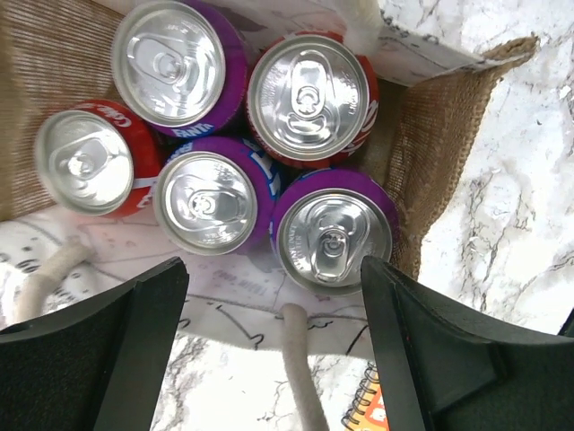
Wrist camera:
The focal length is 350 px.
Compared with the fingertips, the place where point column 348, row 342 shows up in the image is lower.
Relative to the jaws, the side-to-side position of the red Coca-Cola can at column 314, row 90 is 1.8 cm right.
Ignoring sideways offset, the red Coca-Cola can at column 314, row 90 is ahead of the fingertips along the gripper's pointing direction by 6.2 cm.
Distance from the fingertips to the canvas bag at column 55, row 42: 15.4 cm.
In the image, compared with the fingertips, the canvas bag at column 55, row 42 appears higher.
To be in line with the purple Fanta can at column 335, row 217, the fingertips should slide 2.8 cm right.
